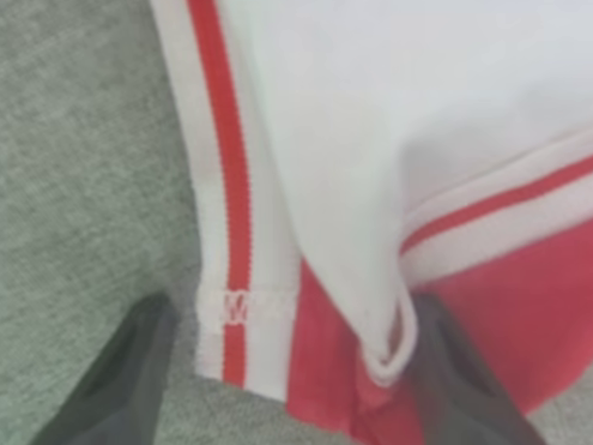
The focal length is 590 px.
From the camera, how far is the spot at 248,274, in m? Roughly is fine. Maybe 0.09 m.
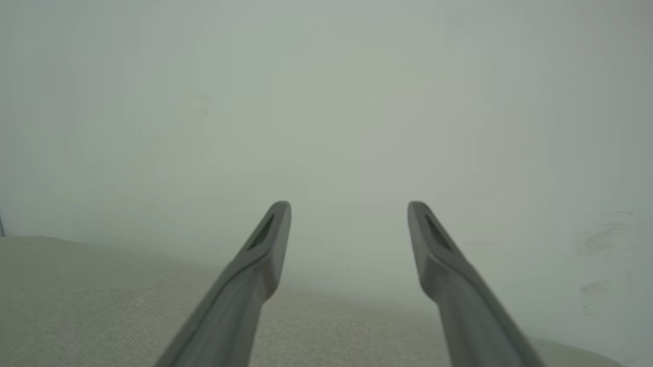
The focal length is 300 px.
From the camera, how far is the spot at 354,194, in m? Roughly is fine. Maybe 0.55 m.
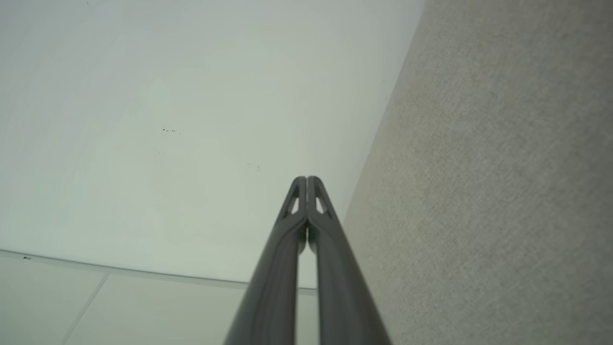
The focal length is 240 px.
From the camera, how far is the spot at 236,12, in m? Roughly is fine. Maybe 0.48 m.
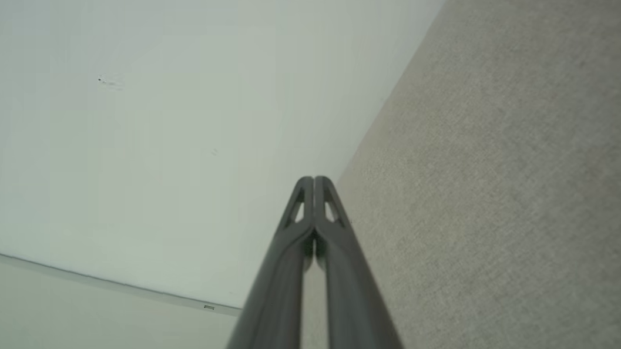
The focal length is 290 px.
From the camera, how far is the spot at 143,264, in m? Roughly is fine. Maybe 0.99 m.
